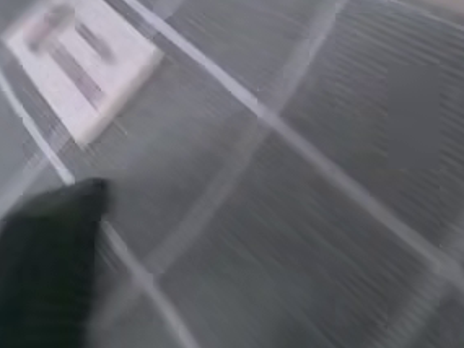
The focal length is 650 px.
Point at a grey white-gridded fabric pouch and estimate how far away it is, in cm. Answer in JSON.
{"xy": [352, 147], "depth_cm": 9.0}
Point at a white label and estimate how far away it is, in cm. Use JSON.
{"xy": [85, 57], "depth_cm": 13.8}
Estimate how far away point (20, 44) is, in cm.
15.8
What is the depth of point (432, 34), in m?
0.092
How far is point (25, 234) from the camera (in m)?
0.081
